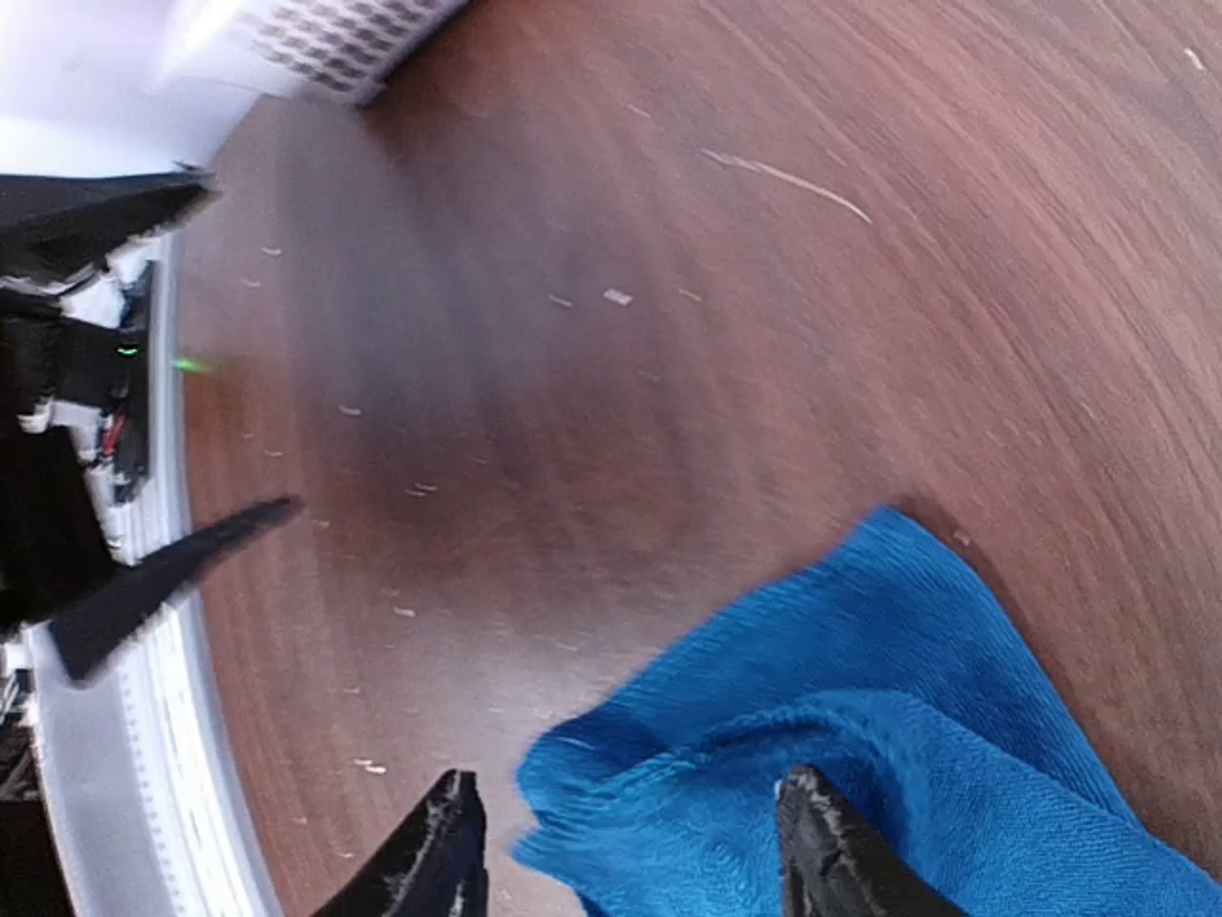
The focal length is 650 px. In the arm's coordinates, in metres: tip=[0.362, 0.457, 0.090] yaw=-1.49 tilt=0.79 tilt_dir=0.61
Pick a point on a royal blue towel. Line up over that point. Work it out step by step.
Royal blue towel: at (875, 667)
Going straight down, the gripper lands at: (745, 734)
Error right in the picture ≈ 0.031 m
Error up in the picture ≈ 0.016 m
Picture right, in the arm's axes = (cos(yaw), sin(yaw)) = (cos(-1.49), sin(-1.49)) = (0.081, -0.997)
Picture up, in the arm's axes = (-sin(yaw), cos(yaw)) = (0.997, 0.081)
Move = error right × picture right + error up × picture up = 0.031 × (0.081, -0.997) + 0.016 × (0.997, 0.081) = (0.018, -0.030) m
Target = tip + move = (0.362, 0.457) + (0.018, -0.030) = (0.380, 0.427) m
Distance to move = √(0.018² + (-0.030)²) = 0.035 m
Already lined up (within 0.02 m)? 0.035 ≥ 0.02, so no
